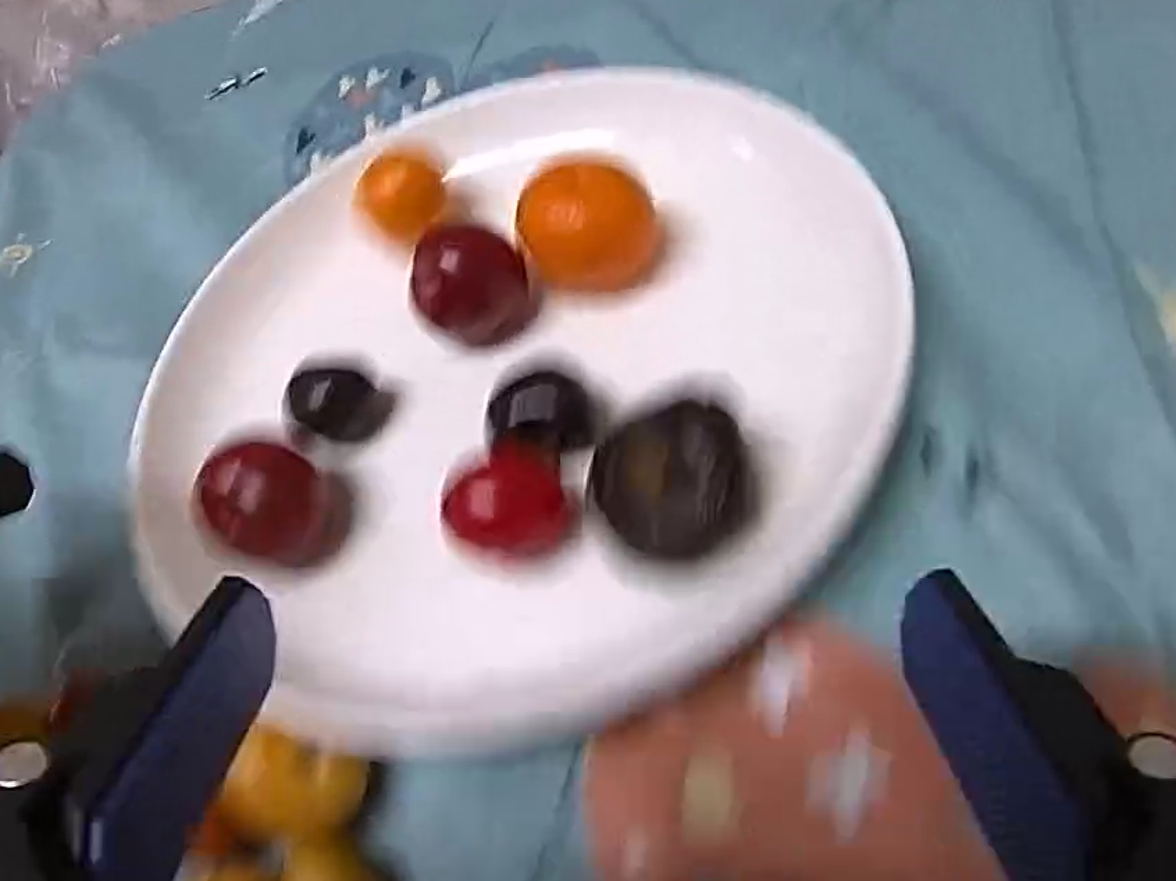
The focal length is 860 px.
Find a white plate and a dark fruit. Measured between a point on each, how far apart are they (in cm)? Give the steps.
White plate: pixel (779, 300), depth ≈ 25.8 cm
Dark fruit: pixel (670, 475), depth ≈ 20.8 cm
Offset in the image plane ≈ 6.0 cm
Depth offset = 25.8 - 20.8 = 5.0 cm
Straight-line distance = √(offset in the image plane² + depth offset²) = √(6.0² + 5.0²) = 7.8 cm
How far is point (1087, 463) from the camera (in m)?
0.195
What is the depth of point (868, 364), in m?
0.216
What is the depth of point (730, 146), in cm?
29.1
